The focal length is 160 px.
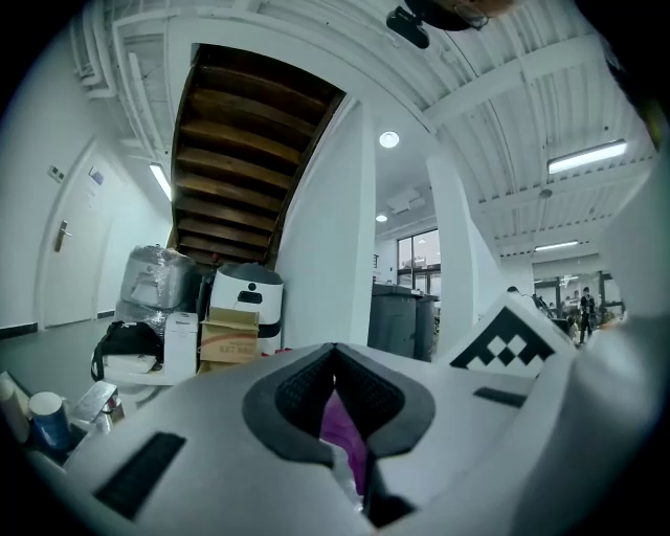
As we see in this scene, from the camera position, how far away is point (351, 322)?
1.915ft

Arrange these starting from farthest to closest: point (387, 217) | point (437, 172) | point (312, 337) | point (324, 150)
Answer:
1. point (387, 217)
2. point (324, 150)
3. point (437, 172)
4. point (312, 337)

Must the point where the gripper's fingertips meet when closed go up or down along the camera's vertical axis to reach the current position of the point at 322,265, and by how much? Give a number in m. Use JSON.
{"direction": "up", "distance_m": 0.067}

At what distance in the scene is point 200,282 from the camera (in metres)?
1.241

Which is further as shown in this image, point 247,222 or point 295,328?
point 247,222

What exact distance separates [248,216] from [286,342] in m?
1.421

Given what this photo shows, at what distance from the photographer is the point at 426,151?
1.205 metres

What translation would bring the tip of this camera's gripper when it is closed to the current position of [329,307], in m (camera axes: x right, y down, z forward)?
(-0.030, 0.136, 0.633)

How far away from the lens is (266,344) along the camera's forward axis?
0.995 meters

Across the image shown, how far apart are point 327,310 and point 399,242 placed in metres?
7.247

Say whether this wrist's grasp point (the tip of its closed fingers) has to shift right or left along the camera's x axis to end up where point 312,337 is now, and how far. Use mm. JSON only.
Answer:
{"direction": "left", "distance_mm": 126}

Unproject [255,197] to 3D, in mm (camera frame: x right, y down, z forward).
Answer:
(-827, -750, 1501)

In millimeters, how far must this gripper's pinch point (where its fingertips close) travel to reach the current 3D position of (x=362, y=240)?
585

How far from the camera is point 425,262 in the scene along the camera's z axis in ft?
20.245

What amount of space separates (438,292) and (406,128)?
20.120ft

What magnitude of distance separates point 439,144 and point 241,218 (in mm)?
2212

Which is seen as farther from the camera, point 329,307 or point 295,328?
point 295,328

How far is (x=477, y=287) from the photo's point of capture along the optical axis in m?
0.913

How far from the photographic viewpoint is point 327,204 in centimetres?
101.0

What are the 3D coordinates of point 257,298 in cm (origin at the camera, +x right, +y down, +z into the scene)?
(-53.2, 21.6, 102.1)

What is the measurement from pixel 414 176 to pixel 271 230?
204.09 inches

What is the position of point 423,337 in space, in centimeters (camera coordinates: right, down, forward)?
(79.5, 62.2, 122.8)

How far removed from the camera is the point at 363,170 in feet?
2.389

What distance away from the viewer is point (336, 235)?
812 mm

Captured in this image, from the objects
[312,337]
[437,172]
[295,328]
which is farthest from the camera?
[437,172]

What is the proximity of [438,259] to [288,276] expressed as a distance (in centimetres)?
641.0

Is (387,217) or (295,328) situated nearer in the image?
(295,328)
